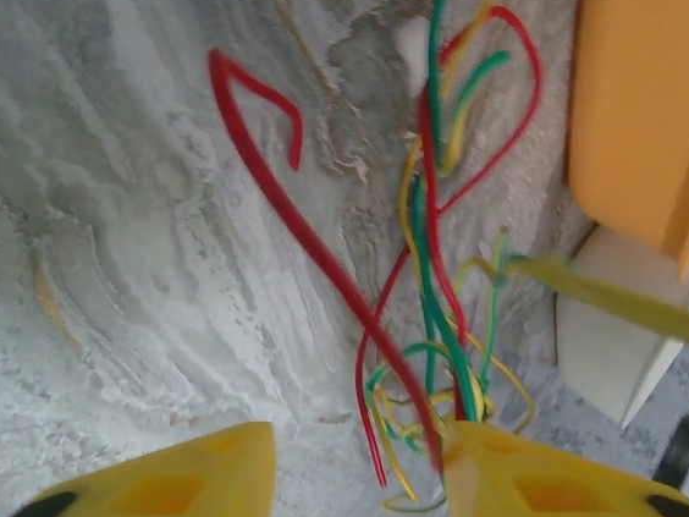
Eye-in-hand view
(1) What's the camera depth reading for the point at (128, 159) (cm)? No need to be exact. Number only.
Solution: 9
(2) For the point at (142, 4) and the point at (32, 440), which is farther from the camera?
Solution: point at (32, 440)
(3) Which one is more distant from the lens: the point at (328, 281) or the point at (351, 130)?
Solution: point at (328, 281)
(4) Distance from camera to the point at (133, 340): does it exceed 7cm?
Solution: yep
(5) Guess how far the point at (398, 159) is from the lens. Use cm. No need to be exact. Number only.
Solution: 15
